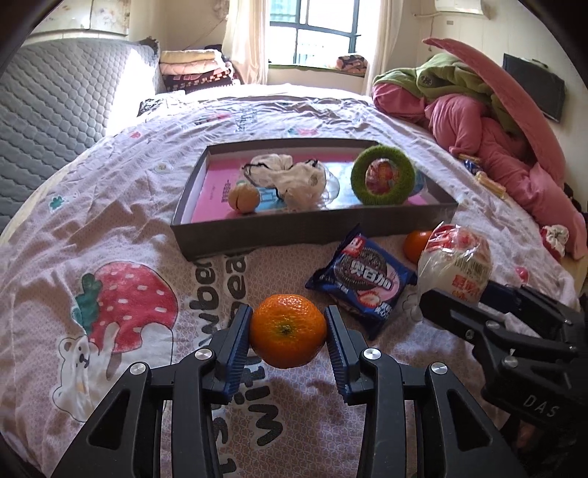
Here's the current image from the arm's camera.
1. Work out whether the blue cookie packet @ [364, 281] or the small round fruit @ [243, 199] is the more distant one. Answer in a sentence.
The small round fruit is deeper.
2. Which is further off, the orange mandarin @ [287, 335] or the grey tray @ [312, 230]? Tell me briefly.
Probably the grey tray.
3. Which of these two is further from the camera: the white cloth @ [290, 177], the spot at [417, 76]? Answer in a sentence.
The spot at [417, 76] is farther.
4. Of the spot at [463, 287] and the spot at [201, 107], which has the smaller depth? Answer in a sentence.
The spot at [463, 287] is closer.
